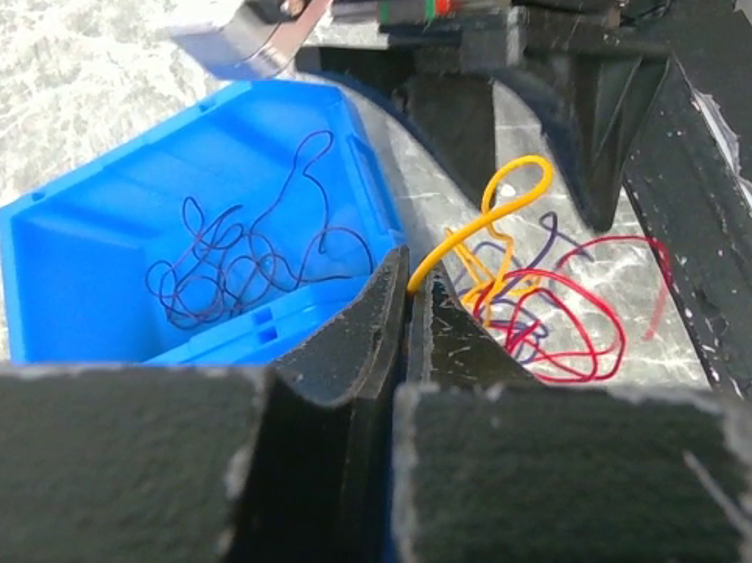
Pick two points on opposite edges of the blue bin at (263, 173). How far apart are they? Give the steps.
Actual span ≈ 25.4 cm
Edge pixels: (12, 351), (374, 157)
Span in pixels = √((374 − 12)² + (351 − 157)²) = 411 px
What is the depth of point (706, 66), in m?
0.403
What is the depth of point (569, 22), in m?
0.186
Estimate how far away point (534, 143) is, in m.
0.428
